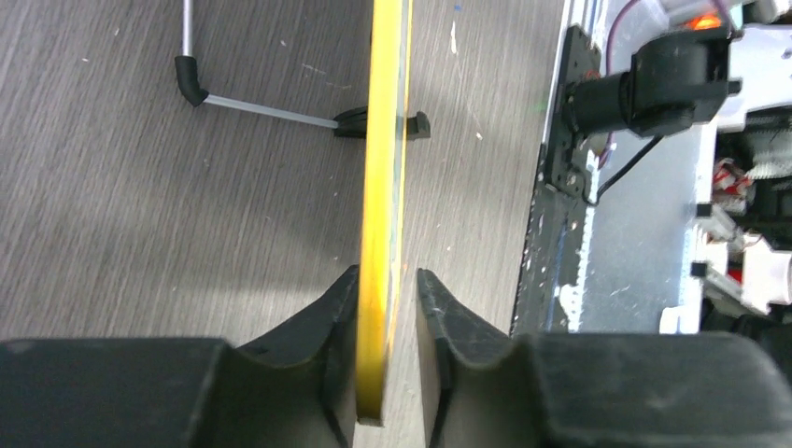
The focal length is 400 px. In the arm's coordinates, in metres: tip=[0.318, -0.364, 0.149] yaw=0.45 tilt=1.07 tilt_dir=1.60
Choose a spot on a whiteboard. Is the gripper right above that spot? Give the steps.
Whiteboard: at (383, 140)
Where the gripper would land: (269, 264)
Offset right in the image ≈ -0.040 m (measured parallel to the ground, though from here the point appears right of the landing spot)
Offset up in the image ≈ 0.032 m
Image right, in the arm's axes = (cos(yaw), sin(yaw)) = (cos(0.45), sin(0.45)) = (0.900, 0.435)
Image up, in the arm's axes = (-sin(yaw), cos(yaw)) = (-0.435, 0.900)
Move = offset right × image right + offset up × image up = -0.040 × (0.900, 0.435) + 0.032 × (-0.435, 0.900) = (-0.050, 0.011) m
Target = tip + move = (0.318, -0.364) + (-0.050, 0.011) = (0.268, -0.353) m
Length of the move = √((-0.050)² + 0.011²) = 0.051 m
Lined up (within 0.02 m)? 0.051 ≥ 0.02, so no
